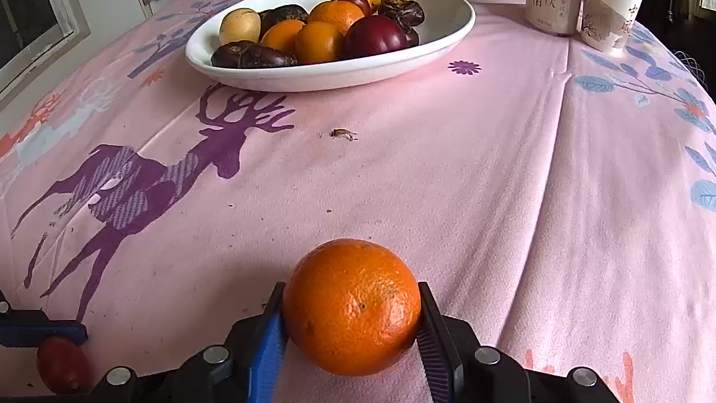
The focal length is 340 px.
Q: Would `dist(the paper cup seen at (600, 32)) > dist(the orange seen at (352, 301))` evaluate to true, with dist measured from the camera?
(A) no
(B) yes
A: (B) yes
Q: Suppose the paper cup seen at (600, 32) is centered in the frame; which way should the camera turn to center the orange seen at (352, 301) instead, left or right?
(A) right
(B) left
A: (B) left
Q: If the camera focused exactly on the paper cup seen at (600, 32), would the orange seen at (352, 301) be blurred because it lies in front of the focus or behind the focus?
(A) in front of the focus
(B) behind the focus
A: (A) in front of the focus
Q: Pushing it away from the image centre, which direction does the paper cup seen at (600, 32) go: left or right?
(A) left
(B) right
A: (B) right
